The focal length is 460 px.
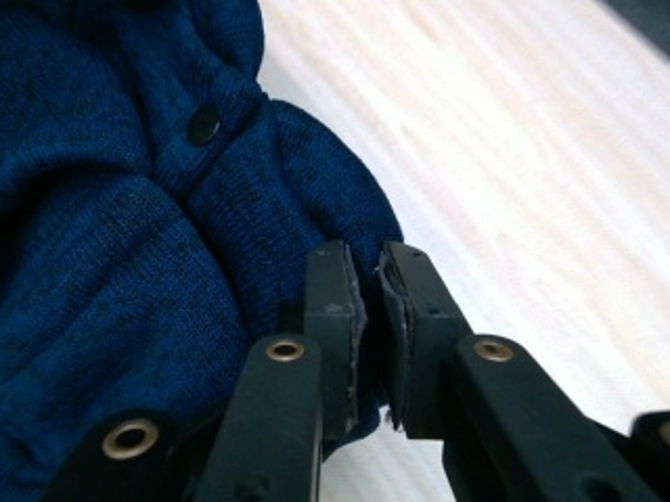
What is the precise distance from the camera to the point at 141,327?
0.308ft

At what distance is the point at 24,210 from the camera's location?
102 millimetres

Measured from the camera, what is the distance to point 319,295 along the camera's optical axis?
81 millimetres

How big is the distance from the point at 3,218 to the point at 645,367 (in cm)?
24.3

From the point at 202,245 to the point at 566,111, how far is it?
0.765ft

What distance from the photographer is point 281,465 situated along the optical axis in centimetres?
5.2

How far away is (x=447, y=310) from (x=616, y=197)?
8.07 inches

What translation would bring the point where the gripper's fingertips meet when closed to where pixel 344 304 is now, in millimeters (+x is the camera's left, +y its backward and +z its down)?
(4, 34, 3)

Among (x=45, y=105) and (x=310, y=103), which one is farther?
(x=310, y=103)

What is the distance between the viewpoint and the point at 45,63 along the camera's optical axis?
0.375 ft

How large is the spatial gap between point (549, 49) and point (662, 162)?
90 millimetres

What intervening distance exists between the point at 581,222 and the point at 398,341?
0.604 ft

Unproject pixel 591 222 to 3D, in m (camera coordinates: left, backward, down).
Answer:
(-0.127, -0.228, -0.014)

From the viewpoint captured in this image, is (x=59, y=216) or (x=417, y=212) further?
(x=417, y=212)

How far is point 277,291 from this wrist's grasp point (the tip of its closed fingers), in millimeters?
24

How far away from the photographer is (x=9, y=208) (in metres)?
0.099

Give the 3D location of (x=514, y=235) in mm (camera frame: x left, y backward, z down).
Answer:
(-85, -219, -7)

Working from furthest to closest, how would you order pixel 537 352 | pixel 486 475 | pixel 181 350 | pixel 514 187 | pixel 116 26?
1. pixel 514 187
2. pixel 537 352
3. pixel 116 26
4. pixel 181 350
5. pixel 486 475

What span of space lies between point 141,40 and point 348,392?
105 millimetres

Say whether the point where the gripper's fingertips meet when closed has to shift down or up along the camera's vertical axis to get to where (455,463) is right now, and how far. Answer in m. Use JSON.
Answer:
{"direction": "down", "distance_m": 0.028}

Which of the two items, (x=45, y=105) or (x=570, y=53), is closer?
(x=45, y=105)

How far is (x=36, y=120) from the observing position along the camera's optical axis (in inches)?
4.10

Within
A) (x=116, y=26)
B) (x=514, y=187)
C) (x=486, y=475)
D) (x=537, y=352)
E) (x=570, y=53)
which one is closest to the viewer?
(x=486, y=475)

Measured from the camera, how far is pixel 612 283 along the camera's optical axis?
21.7 cm

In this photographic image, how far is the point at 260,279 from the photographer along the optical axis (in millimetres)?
98

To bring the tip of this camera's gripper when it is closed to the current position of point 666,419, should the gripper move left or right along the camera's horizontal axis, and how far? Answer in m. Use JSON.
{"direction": "right", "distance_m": 0.037}

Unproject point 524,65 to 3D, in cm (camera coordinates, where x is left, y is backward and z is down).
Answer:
(-10.8, -26.1, -10.6)
